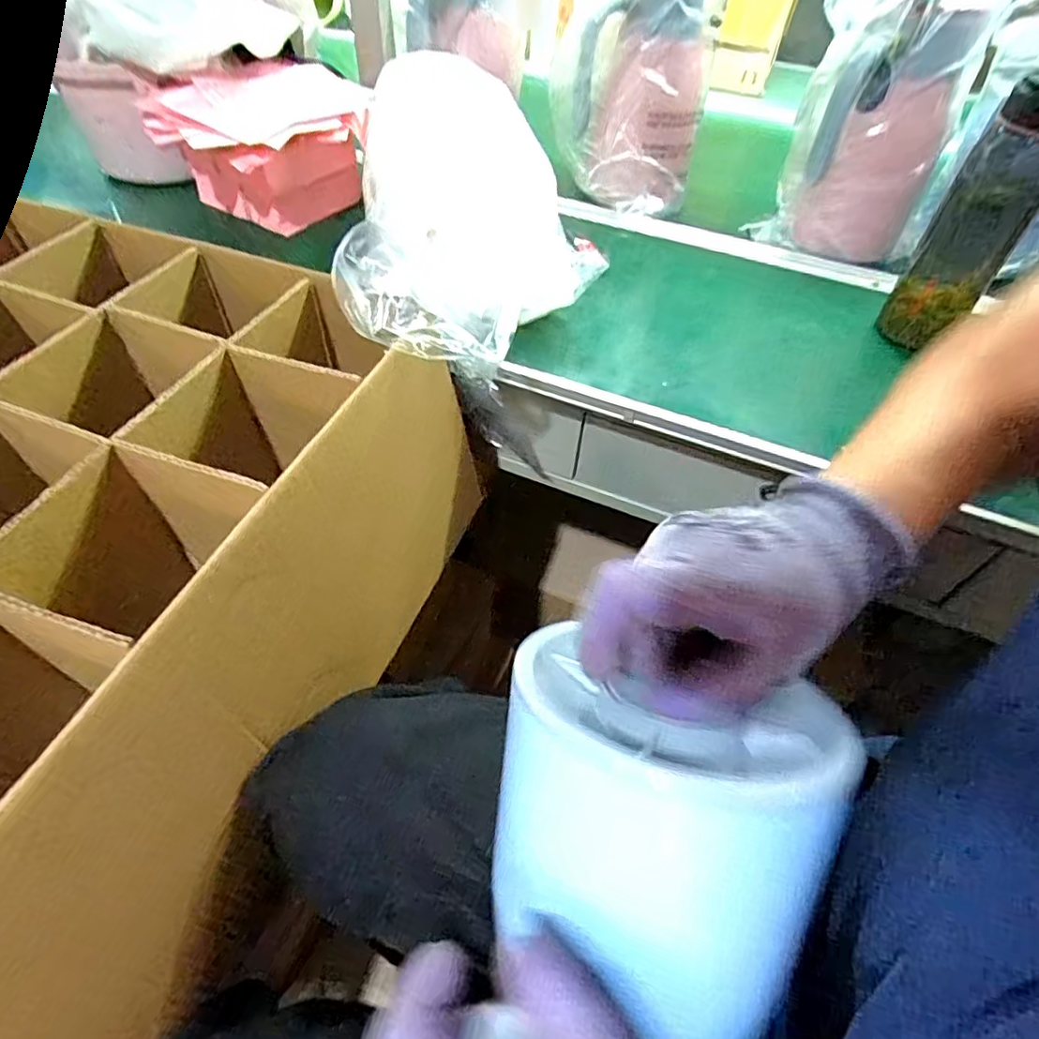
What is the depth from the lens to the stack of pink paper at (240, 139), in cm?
70.7
